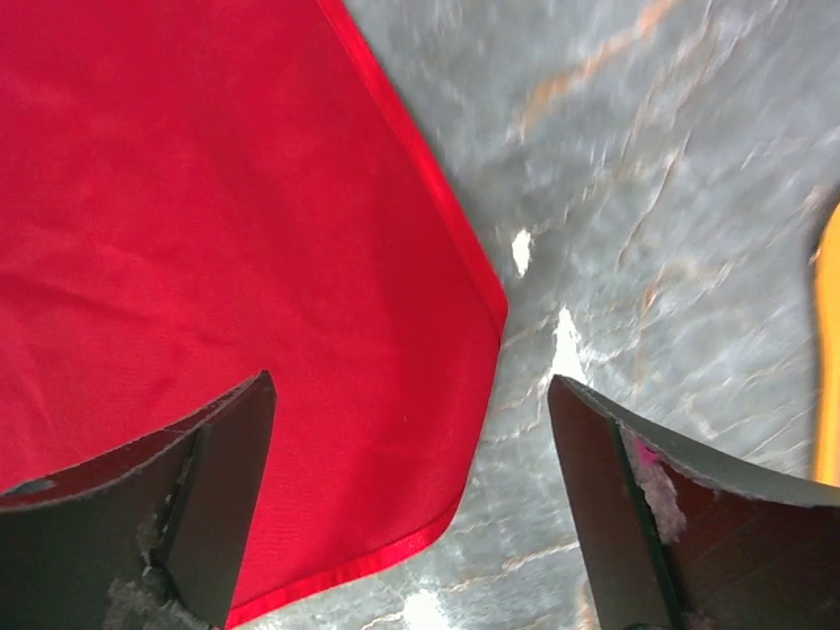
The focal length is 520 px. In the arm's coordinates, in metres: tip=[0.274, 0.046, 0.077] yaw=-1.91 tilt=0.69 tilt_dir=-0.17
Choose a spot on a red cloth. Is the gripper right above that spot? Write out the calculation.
Red cloth: pixel (229, 206)
Spot straight below the gripper: (434, 336)
Gap right in the image ≈ -0.086 m
Gap up in the image ≈ 0.054 m
Image right, in the arm's axes = (cos(yaw), sin(yaw)) = (cos(-1.91), sin(-1.91)) = (-0.333, -0.943)
Image up, in the arm's axes = (-sin(yaw), cos(yaw)) = (0.943, -0.333)
Move = gap right × image right + gap up × image up = -0.086 × (-0.333, -0.943) + 0.054 × (0.943, -0.333) = (0.080, 0.063) m
Goal = tip + move = (0.274, 0.046) + (0.080, 0.063) = (0.354, 0.109) m
Distance to move = √(0.080² + 0.063²) = 0.102 m
Lined up (within 0.02 m)? 0.102 ≥ 0.02, so no
